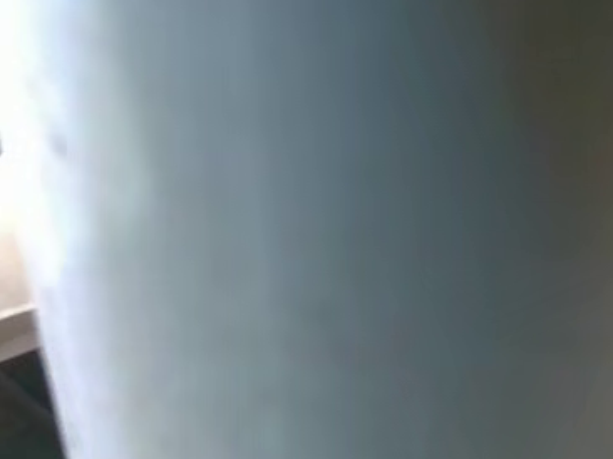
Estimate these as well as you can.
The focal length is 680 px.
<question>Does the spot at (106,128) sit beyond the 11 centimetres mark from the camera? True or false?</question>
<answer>False</answer>
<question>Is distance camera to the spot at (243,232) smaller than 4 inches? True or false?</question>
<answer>True</answer>
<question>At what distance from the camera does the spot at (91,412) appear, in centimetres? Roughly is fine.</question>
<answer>7 centimetres</answer>
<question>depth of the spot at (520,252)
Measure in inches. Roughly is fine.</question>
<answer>2 inches</answer>
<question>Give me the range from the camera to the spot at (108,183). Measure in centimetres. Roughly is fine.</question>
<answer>6 centimetres</answer>
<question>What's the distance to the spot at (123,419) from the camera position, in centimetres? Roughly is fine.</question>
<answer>6 centimetres</answer>
